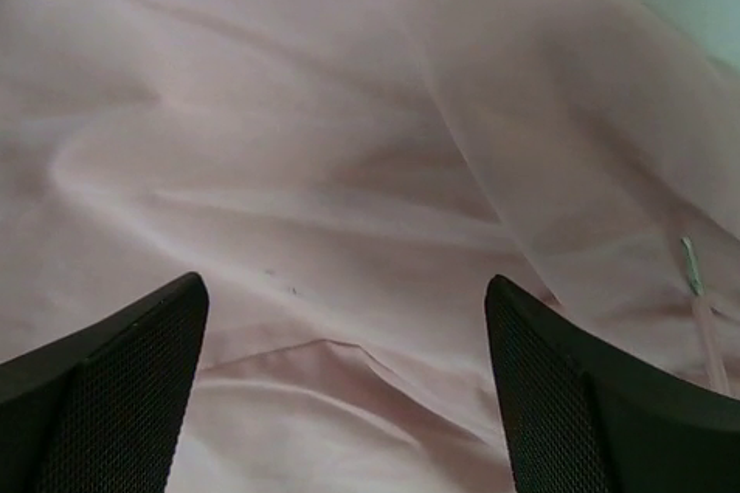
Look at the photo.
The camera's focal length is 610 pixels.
- L/R of the pink cloth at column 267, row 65 w.r.t. gripper: left
- fingertip-to-drawstring at column 701, row 306 lateral offset: right: 11.2 cm
